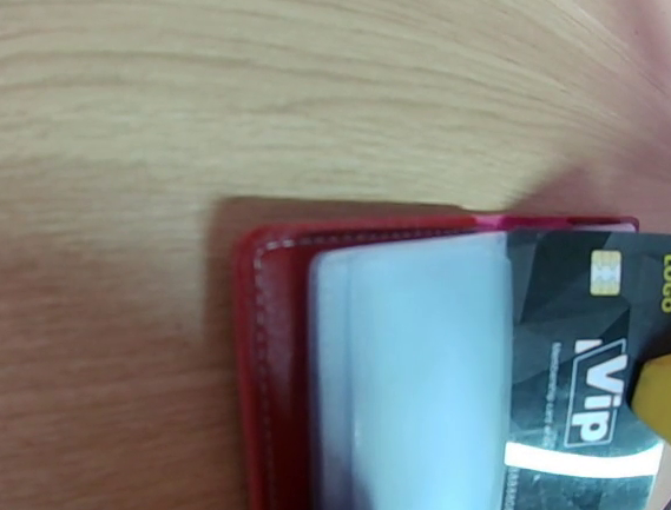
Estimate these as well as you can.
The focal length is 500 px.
> Verify: the open card holder at (274, 379) has smaller depth from the camera than the black card at (573, 379). True or false?
true
> How long would a straight line from the black card at (573, 379) to the open card holder at (274, 379) be?
About 7.7 cm.
> Give me the range from the camera to the spot at (106, 239).
Roughly 6.8 cm.
> the depth at the spot at (539, 451)?
Depth: 11.3 cm.
> I want to know how far the spot at (303, 172) is from the camera.
It's roughly 8.6 cm from the lens.
> Depth of the spot at (488, 222) from the viewer?
Close to 11.4 cm.
> Please tell me the depth of the spot at (532, 5) as seen from the camera.
It's roughly 12.4 cm from the lens.
